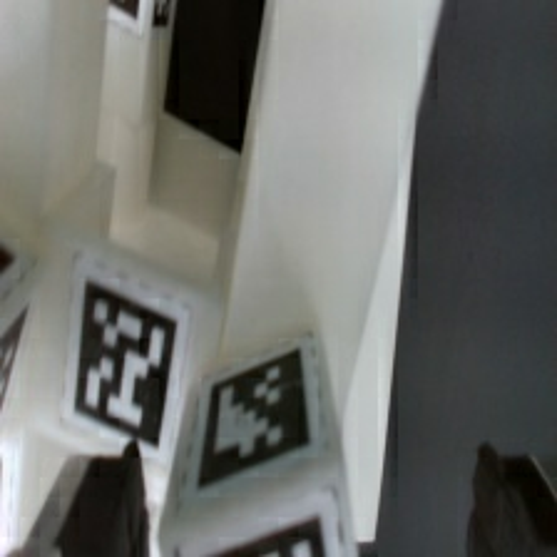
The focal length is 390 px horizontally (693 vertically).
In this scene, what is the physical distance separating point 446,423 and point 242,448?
171mm

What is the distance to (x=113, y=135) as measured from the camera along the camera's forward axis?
0.140m

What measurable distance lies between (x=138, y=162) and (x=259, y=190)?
0.085m

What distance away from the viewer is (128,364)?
3.38 inches

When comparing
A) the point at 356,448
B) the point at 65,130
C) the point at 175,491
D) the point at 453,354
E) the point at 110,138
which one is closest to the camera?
the point at 175,491

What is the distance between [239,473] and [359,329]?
0.036m

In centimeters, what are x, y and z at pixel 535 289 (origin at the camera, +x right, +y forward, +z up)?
(12.5, 19.4, -0.4)

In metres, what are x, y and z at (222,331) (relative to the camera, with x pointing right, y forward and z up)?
(-0.013, 0.085, -0.007)

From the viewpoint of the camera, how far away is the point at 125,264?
0.082 m

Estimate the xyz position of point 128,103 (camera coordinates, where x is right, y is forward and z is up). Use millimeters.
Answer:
(-54, 138, 34)

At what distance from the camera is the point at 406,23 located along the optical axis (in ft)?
0.241

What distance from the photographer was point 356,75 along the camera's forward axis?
0.247 feet

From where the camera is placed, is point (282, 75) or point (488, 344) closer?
point (282, 75)

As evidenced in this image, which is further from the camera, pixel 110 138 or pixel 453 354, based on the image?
pixel 453 354

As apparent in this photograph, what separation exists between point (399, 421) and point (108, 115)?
6.16 inches

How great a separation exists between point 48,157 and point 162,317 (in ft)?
0.091

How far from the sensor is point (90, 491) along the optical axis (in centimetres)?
6.7

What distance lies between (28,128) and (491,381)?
205 mm

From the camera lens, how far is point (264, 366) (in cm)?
7.8

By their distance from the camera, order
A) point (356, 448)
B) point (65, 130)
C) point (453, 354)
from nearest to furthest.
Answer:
point (65, 130), point (356, 448), point (453, 354)

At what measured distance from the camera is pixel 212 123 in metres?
0.170

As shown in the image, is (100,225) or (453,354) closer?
(100,225)

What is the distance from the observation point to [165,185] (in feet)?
0.553
